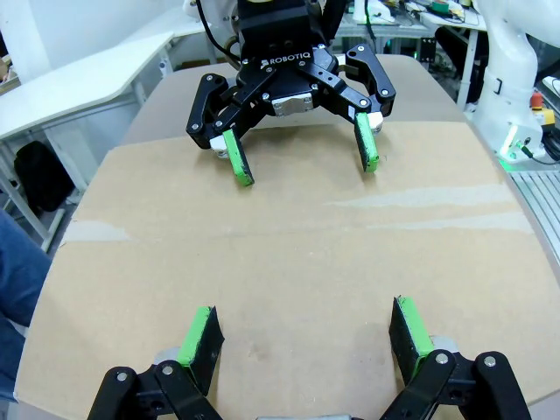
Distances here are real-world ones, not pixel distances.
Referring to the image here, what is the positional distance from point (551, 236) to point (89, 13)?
2.429 m

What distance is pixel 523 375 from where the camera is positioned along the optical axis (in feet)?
0.342

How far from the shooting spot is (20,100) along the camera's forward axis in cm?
87.4

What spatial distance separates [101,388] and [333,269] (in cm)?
13.1

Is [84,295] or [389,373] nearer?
[389,373]

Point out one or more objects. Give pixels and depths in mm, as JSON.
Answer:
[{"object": "cardboard", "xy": [289, 254], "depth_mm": 184}]

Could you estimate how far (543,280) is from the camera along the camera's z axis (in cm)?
13.6

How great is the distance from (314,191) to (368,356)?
0.118m

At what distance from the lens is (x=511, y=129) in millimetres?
523

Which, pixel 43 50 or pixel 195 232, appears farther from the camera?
pixel 43 50

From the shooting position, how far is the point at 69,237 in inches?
8.23

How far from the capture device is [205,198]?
0.224 metres

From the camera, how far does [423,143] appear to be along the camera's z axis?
244 mm

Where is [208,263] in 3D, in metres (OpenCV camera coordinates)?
(-0.042, 0.029, 0.184)

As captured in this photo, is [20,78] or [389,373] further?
[20,78]

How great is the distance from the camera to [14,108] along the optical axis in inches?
32.48

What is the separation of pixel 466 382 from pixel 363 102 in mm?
189

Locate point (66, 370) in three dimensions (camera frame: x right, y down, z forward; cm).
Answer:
(-11.5, 8.4, 12.9)
